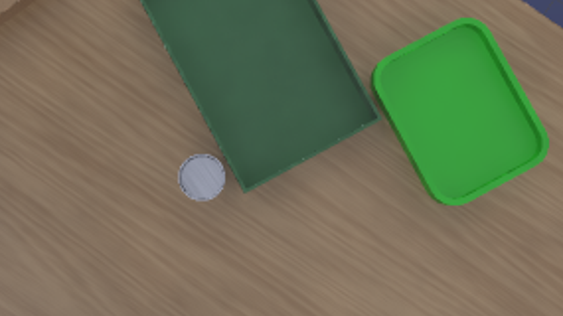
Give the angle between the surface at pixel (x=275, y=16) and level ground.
0°.
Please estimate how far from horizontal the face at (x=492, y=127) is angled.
0°.
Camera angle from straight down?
5°.
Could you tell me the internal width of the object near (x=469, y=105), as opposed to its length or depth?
9.2 centimeters.
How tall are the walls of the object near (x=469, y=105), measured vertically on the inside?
1.1 centimeters.
